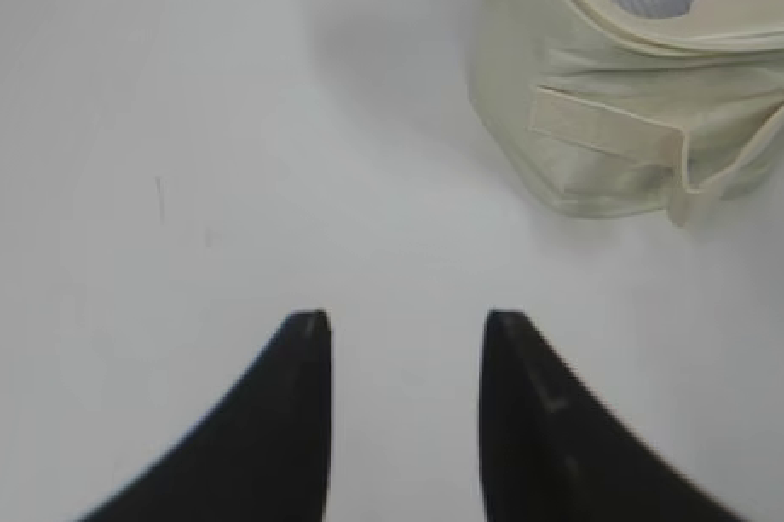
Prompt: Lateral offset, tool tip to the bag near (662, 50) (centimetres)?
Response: right 12.1 centimetres

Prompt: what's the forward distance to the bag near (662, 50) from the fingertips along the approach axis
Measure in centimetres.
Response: 27.3 centimetres

